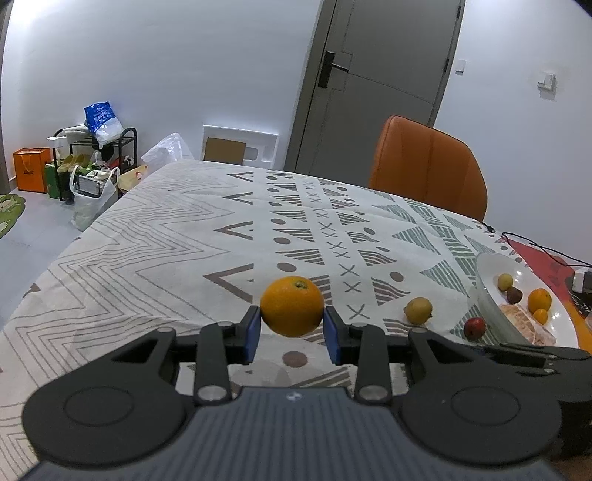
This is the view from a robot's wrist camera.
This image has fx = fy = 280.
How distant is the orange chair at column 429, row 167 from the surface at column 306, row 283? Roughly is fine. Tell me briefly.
roughly 0.8 meters

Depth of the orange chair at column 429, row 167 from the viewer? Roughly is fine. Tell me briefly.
Close to 0.8 meters.

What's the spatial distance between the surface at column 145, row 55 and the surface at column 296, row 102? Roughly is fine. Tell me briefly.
roughly 1.0 meters

